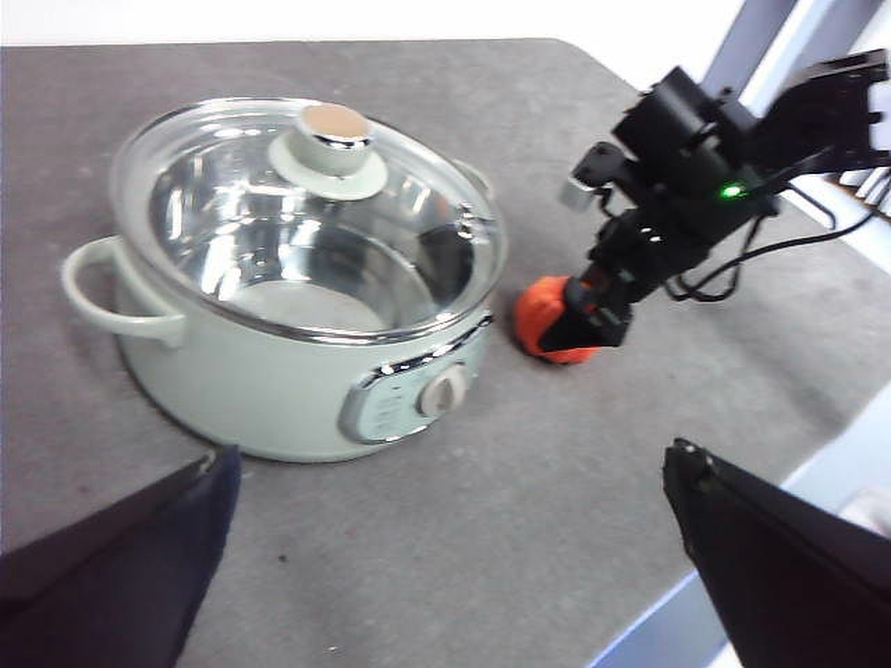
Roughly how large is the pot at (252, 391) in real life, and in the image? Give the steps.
Real size ≈ 24.4 cm
Edges: (108, 192), (478, 367)
Apparent size = sqrt((478 - 108)^2 + (367 - 192)^2) = 409 px
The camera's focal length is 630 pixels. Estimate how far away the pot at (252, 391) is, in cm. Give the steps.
Depth = focal length * real size / apparent size = 630 * 24.4 / 409 = 37.6 cm
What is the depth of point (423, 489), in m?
0.450
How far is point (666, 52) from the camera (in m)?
1.428
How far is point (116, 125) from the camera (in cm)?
62.9
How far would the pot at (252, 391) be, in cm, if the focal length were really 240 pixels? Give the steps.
Depth = focal length * real size / apparent size = 240 * 24.4 / 409 = 14.3 cm
